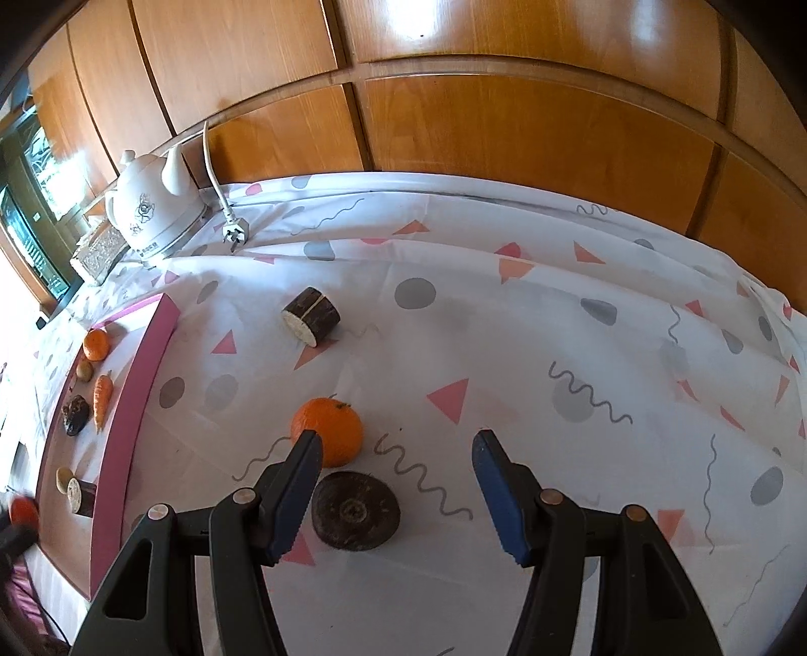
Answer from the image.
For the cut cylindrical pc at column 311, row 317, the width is 3.4 centimeters.
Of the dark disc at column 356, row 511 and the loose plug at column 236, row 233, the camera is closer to the dark disc.
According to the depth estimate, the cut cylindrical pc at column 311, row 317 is 19.6 centimeters from the camera.
